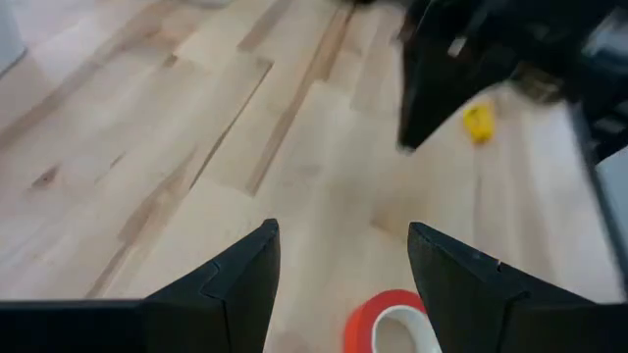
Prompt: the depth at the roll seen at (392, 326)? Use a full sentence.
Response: The camera is separated from the roll seen at (392, 326) by 207 millimeters.

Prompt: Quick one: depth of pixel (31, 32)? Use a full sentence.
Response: Seen from the camera, pixel (31, 32) lies at a depth of 270 millimeters.

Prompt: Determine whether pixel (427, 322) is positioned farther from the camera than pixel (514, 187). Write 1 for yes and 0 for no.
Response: 0

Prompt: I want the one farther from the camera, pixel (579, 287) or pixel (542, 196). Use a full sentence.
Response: Between pixel (542, 196) and pixel (579, 287), the one that lies farther from the camera is pixel (542, 196).

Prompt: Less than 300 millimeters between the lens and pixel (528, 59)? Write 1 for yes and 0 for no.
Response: 1

